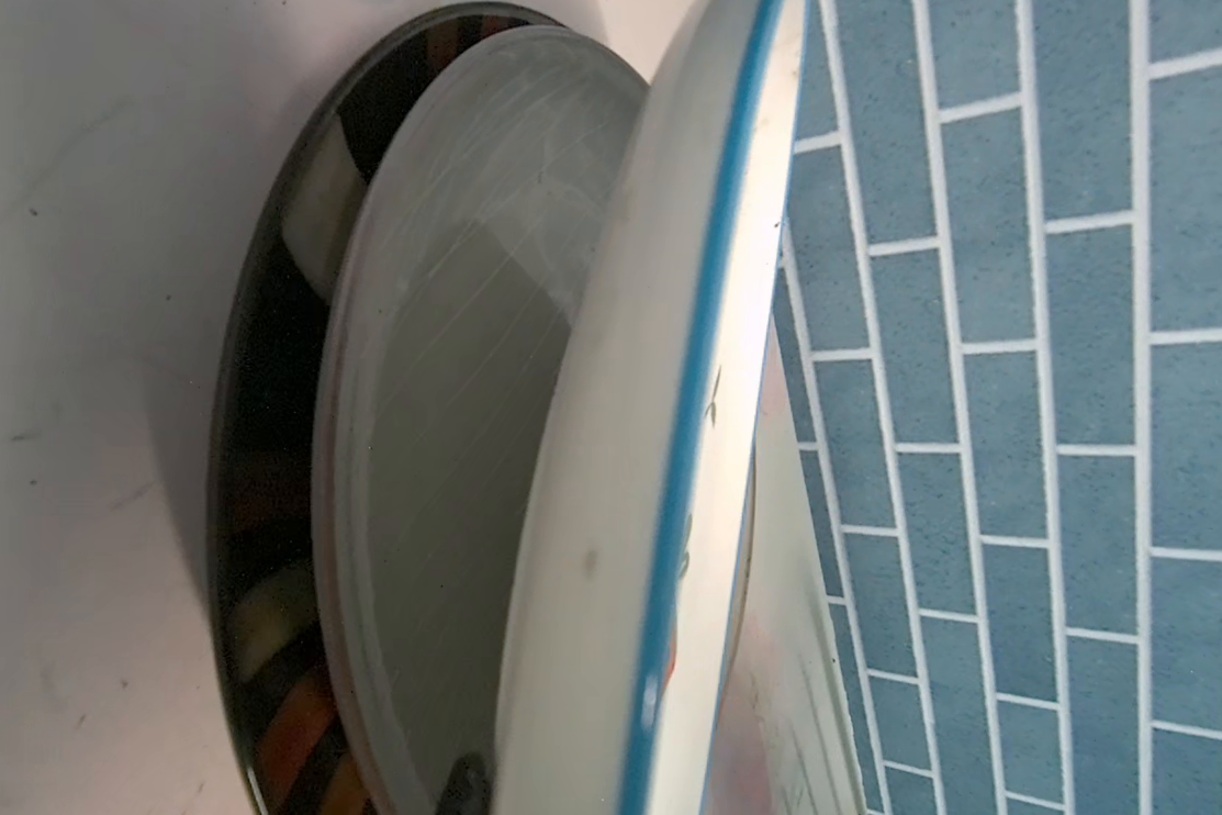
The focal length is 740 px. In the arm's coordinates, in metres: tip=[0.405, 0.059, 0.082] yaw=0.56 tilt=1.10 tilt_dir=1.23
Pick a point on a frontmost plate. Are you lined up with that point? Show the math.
Frontmost plate: at (569, 802)
Where the gripper would land if it went straight down: (281, 721)
Offset right in the image ≈ -0.027 m (as if seen from straight overhead; perspective puts the point's pixel right of the landing spot)
Offset up in the image ≈ 0.012 m (as if seen from straight overhead; perspective puts the point's pixel below the landing spot)
Image right, in the arm's axes = (cos(yaw), sin(yaw)) = (cos(0.56), sin(0.56)) = (0.847, 0.531)
Image up, in the arm's axes = (-sin(yaw), cos(yaw)) = (-0.531, 0.847)
Move = offset right × image right + offset up × image up = -0.027 × (0.847, 0.531) + 0.012 × (-0.531, 0.847) = (-0.029, -0.004) m
New position = tip + move = (0.405, 0.059) + (-0.029, -0.004) = (0.376, 0.055) m
Distance to move = √((-0.029)² + (-0.004)²) = 0.029 m
Lined up (within 0.02 m)? 0.029 ≥ 0.02, so no
